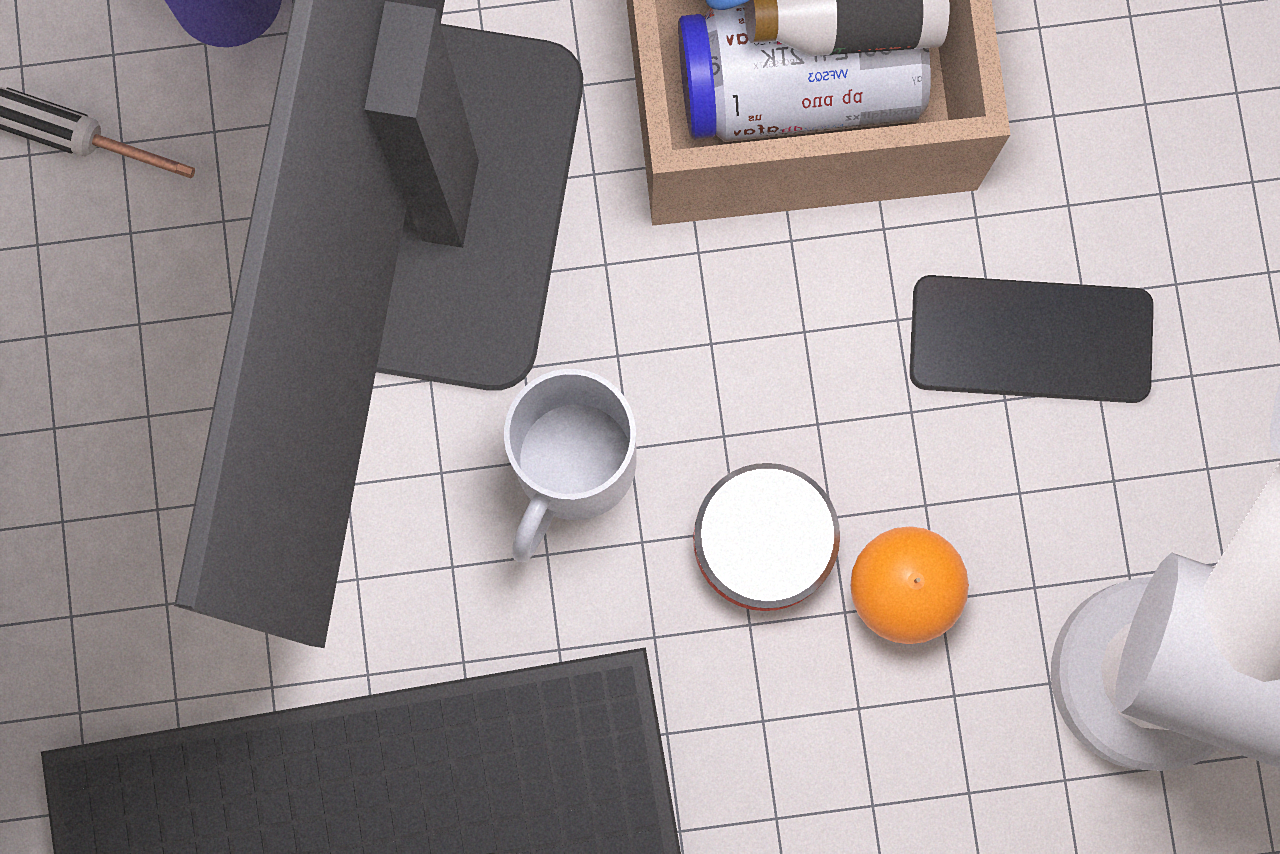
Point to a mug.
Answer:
[568,450]

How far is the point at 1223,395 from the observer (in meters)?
1.281

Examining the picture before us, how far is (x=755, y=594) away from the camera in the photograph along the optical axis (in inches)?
48.36

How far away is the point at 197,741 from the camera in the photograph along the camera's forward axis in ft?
4.049

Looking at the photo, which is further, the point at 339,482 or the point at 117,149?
the point at 117,149

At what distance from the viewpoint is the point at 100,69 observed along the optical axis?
131.2 cm

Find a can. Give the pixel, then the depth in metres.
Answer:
(766,536), 1.233 metres

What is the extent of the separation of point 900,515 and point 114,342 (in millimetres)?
486

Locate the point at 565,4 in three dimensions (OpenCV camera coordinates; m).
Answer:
(-0.046, -0.262, 1.317)

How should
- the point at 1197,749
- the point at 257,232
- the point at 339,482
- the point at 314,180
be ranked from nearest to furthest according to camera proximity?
the point at 257,232 < the point at 314,180 < the point at 339,482 < the point at 1197,749

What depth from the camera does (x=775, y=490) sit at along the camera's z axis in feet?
4.059

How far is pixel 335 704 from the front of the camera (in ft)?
4.069

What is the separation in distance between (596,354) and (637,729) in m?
0.226

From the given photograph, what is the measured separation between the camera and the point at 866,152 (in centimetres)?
118.4

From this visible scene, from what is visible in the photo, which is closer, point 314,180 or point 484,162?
point 314,180

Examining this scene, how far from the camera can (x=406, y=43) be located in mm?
1023

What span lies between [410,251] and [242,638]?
0.828 ft

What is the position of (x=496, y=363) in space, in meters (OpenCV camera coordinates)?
(-0.086, -0.038, 1.274)

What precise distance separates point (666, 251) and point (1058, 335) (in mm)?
242
